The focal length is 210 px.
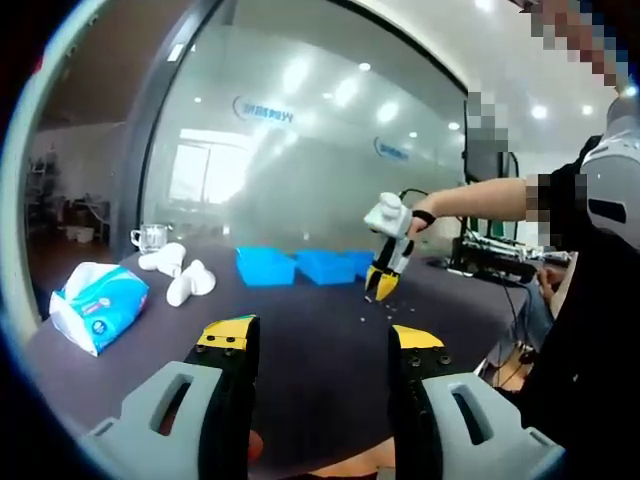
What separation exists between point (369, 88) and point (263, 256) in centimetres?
92.9

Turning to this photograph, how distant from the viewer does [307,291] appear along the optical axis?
439 millimetres

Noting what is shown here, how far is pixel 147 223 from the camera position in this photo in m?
0.539

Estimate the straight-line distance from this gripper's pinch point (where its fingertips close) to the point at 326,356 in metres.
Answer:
0.140

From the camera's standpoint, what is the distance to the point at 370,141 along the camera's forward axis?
0.915m

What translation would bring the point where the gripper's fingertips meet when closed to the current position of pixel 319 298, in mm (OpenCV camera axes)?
(-11, 81, 282)

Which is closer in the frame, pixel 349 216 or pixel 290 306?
pixel 290 306

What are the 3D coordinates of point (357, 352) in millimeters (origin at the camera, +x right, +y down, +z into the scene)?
(40, 154, 238)

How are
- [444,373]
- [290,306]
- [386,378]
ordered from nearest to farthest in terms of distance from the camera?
1. [444,373]
2. [386,378]
3. [290,306]

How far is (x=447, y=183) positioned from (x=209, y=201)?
4.571ft

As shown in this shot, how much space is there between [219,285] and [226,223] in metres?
0.359

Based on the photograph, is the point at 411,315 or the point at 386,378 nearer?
the point at 386,378

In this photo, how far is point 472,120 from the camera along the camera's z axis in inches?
28.86

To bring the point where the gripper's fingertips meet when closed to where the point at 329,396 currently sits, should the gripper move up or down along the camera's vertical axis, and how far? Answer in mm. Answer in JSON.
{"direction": "down", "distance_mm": 106}

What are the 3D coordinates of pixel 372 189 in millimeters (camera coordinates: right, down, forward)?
(214, -197, 954)

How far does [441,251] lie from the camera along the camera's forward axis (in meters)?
1.296

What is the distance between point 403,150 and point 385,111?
9.05 inches

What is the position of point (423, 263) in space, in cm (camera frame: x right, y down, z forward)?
(45.1, 14.5, 90.4)

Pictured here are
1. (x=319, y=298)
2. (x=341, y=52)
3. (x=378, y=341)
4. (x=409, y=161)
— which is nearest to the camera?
(x=378, y=341)

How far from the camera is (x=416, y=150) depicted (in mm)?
1070

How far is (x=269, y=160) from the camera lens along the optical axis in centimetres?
72.2

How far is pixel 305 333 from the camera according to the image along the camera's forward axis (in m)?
0.272

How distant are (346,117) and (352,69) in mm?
294

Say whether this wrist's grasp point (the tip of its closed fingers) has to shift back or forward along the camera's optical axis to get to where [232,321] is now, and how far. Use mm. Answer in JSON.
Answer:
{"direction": "back", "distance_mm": 30}

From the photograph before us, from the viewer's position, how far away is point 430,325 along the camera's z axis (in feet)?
1.037

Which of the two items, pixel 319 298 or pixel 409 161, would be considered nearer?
pixel 319 298

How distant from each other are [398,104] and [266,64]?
0.722m
